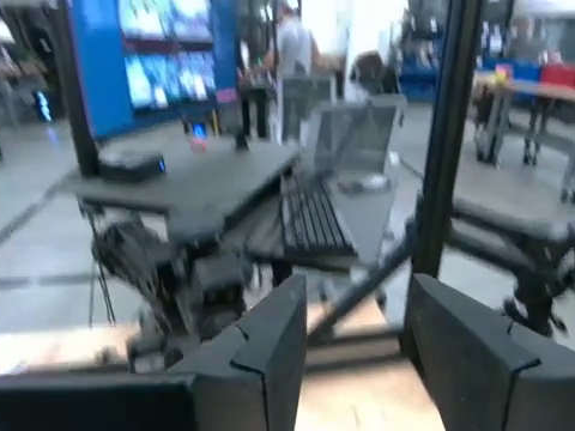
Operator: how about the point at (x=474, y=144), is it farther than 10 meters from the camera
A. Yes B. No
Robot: B. No
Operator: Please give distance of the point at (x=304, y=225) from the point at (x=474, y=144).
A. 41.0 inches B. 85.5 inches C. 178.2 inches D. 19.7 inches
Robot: C. 178.2 inches
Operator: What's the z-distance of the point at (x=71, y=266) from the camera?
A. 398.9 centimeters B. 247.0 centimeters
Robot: B. 247.0 centimeters
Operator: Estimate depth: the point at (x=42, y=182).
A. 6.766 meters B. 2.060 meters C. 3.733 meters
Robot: C. 3.733 meters
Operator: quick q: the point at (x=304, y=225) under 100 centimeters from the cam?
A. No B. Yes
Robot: B. Yes
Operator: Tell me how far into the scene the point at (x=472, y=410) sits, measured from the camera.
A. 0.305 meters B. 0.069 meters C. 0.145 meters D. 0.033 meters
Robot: B. 0.069 meters
